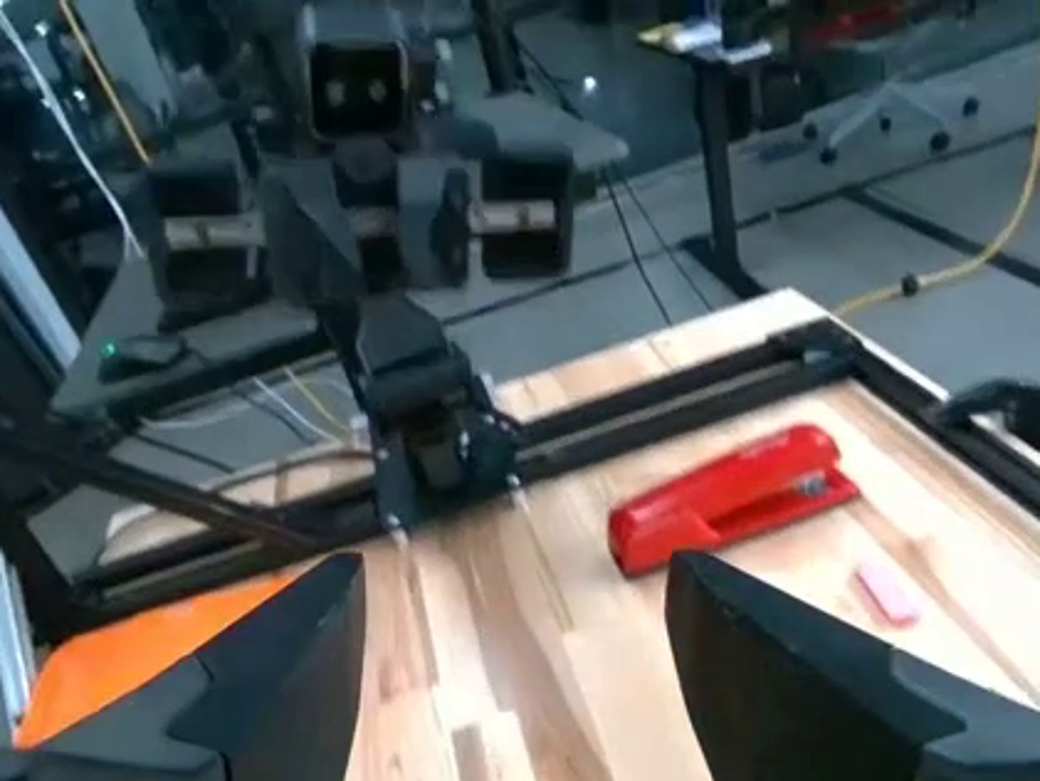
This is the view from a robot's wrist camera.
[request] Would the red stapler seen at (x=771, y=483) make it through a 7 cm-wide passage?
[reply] Yes
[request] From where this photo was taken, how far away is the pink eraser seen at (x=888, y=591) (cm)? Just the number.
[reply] 49.6
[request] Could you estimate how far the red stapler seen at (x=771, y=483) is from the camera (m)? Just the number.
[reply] 0.554
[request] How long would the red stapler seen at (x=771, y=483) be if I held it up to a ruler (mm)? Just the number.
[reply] 168
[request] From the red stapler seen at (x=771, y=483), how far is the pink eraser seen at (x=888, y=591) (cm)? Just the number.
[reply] 10.1
